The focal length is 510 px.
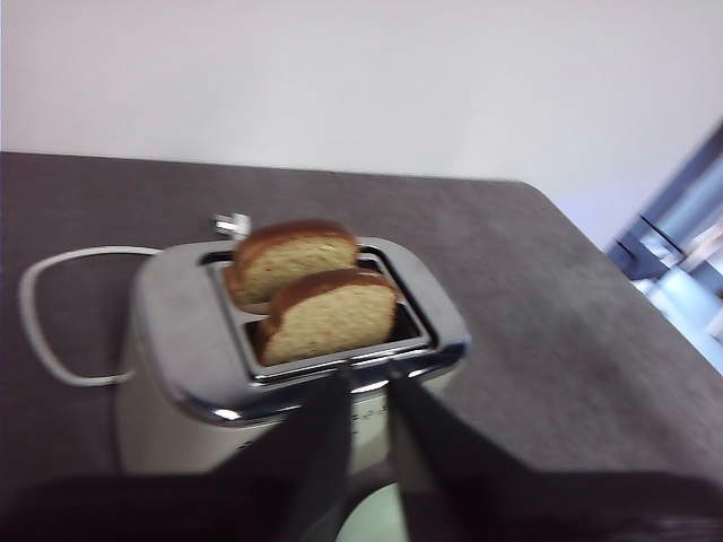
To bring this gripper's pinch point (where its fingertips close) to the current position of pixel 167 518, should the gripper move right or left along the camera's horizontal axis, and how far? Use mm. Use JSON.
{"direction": "left", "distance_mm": 20}

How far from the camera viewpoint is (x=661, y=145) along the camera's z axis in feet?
4.419

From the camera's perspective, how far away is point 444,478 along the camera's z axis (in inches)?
3.01

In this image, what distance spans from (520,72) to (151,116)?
629 millimetres

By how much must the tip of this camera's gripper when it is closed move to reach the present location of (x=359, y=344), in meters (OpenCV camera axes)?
(-0.008, 0.029, 0.254)

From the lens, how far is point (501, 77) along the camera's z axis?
91.5 centimetres

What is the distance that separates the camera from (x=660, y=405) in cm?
77.5

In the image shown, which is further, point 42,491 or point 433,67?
point 433,67

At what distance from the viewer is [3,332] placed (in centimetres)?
47.1

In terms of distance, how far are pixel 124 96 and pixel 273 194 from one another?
0.235 m

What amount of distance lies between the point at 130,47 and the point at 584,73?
81.5 centimetres

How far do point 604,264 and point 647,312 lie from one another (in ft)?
0.416

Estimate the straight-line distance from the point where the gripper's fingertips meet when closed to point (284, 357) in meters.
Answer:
0.229

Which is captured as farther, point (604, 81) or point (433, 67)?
point (604, 81)

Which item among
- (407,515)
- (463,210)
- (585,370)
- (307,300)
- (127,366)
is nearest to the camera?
(407,515)

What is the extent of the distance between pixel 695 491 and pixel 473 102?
3.119 feet

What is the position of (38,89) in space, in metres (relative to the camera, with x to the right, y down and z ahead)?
(-0.383, -0.211, 0.595)

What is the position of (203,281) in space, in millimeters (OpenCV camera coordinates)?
(-118, 7, 366)

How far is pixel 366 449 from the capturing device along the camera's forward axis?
0.450m

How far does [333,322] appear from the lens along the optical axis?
36.0 centimetres

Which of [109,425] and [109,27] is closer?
[109,425]

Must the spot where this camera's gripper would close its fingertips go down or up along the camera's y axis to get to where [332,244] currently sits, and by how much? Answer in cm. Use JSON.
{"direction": "up", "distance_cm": 4.8}

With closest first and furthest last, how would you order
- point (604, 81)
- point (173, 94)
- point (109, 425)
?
point (109, 425), point (173, 94), point (604, 81)

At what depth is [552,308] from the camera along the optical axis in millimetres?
854

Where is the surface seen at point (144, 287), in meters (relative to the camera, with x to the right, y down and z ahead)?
(-0.151, 0.011, 0.344)

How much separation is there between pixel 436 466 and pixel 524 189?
3.834ft

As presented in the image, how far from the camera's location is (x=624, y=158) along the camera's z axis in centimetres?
131.5
